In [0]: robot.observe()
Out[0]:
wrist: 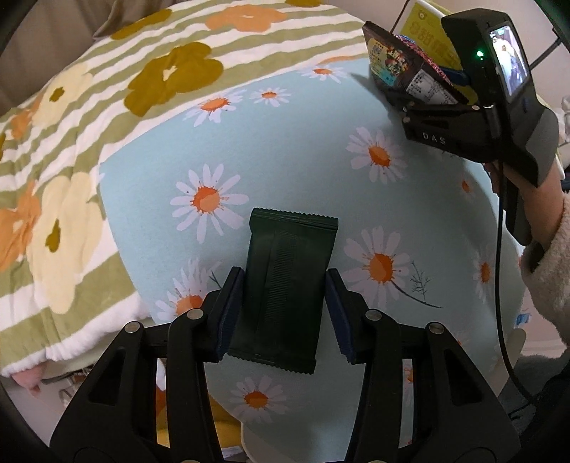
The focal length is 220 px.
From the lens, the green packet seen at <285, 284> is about 120mm away.
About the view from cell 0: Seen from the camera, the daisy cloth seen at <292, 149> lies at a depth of 167mm.
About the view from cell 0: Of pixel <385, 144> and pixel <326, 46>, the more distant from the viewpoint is pixel <326, 46>.
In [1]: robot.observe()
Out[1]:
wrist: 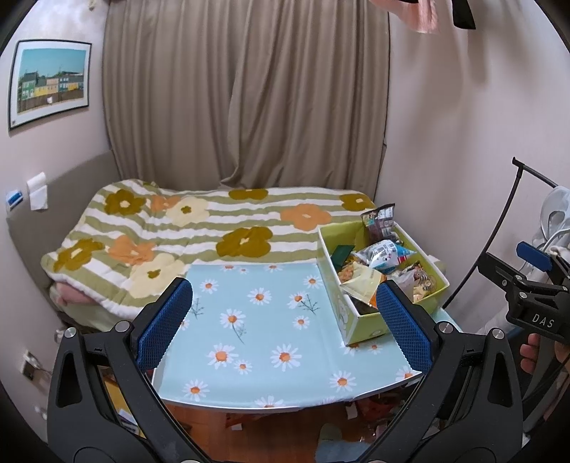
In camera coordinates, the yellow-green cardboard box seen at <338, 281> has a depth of 445mm.
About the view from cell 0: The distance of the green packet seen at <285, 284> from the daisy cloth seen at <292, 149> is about 104mm.
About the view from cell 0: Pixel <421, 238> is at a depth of 161mm.
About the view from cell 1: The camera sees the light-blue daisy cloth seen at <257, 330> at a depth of 455mm.
